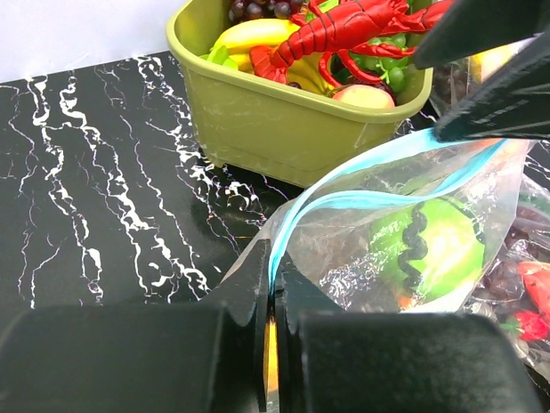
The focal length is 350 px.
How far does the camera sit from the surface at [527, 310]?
around 368 millimeters
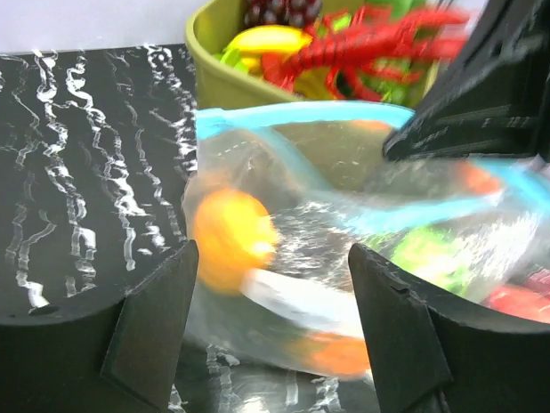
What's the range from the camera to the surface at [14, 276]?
around 346 millimeters
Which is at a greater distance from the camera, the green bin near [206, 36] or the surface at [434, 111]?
the green bin near [206, 36]
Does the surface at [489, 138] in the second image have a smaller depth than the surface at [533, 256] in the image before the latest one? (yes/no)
yes
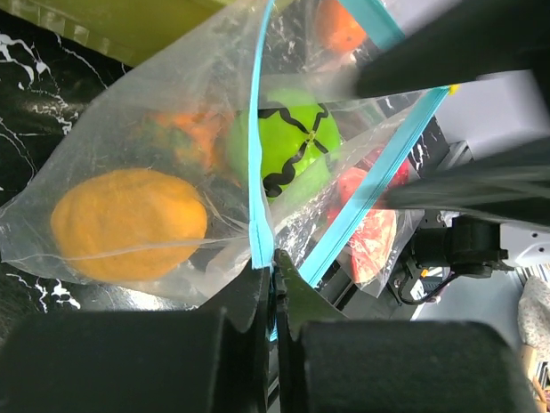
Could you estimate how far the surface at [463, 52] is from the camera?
around 119 millimeters
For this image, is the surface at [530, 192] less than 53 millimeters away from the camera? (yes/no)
no
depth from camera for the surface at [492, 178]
around 97 millimeters
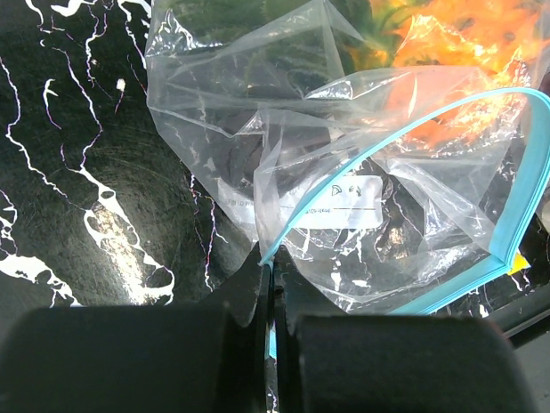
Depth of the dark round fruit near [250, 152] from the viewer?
around 216 millimeters
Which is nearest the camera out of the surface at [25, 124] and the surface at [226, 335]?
the surface at [226, 335]
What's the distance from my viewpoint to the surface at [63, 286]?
around 210 millimeters
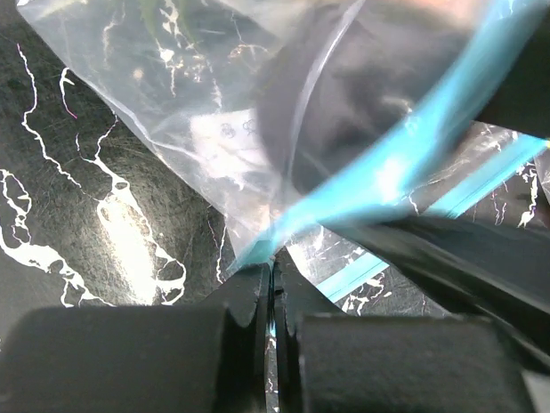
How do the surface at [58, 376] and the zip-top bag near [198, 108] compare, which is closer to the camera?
the surface at [58, 376]
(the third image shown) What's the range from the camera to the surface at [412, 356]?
around 32 millimeters
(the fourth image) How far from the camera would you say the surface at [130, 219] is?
around 215 millimeters
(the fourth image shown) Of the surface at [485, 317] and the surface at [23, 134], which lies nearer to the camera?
the surface at [23, 134]
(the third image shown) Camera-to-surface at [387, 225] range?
around 446 millimeters
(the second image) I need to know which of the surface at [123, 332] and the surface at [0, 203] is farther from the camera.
the surface at [0, 203]
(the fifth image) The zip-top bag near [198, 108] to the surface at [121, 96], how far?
around 44 millimeters
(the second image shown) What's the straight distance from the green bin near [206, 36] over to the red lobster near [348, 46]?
around 167 millimeters
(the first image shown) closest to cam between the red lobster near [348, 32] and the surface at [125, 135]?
the red lobster near [348, 32]
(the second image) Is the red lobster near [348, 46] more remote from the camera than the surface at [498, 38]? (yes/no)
yes
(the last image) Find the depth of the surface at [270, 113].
around 217 millimeters
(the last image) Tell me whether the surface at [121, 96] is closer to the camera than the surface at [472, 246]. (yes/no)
no
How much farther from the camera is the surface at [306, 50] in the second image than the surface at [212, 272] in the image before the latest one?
185 millimeters
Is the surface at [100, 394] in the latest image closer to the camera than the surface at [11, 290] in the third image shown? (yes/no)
yes
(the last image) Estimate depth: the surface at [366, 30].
around 208 millimeters
